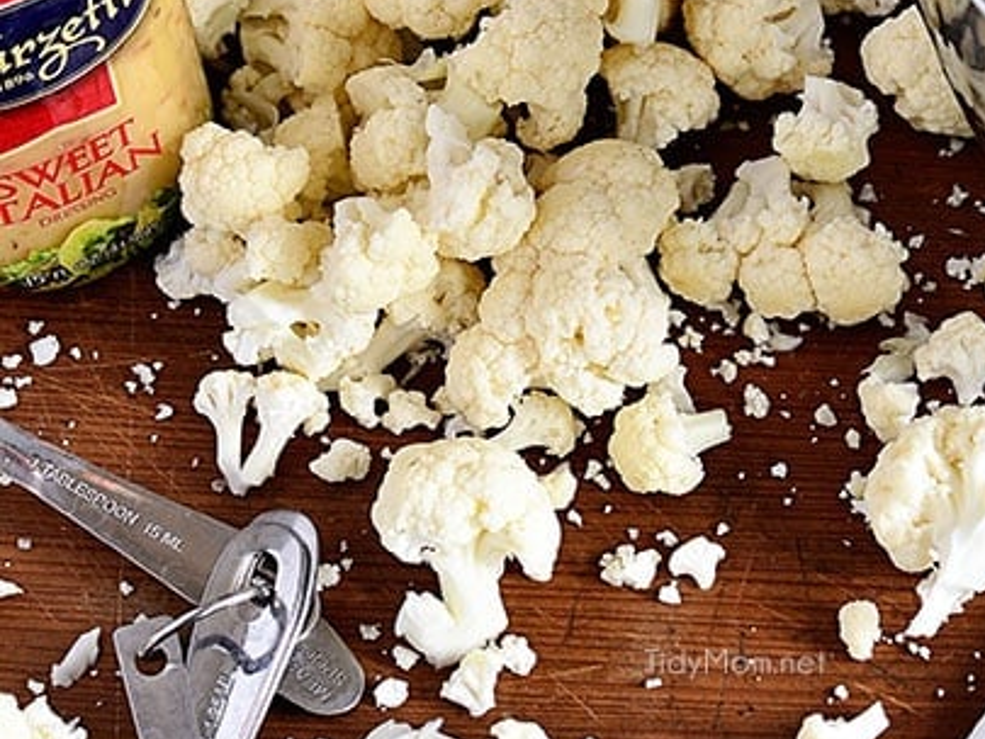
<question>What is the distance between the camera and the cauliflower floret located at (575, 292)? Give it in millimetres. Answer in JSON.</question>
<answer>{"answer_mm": 790}</answer>
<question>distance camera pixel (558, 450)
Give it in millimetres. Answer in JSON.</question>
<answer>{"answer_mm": 796}</answer>
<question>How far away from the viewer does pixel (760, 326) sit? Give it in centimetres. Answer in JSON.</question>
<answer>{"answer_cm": 81.2}</answer>
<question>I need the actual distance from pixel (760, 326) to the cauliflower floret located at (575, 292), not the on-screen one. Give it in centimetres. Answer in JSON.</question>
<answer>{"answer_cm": 4.4}</answer>
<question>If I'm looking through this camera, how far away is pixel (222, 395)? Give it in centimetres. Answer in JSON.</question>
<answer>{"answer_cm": 79.9}</answer>
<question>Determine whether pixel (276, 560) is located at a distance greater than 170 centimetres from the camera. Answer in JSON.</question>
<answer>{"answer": false}</answer>
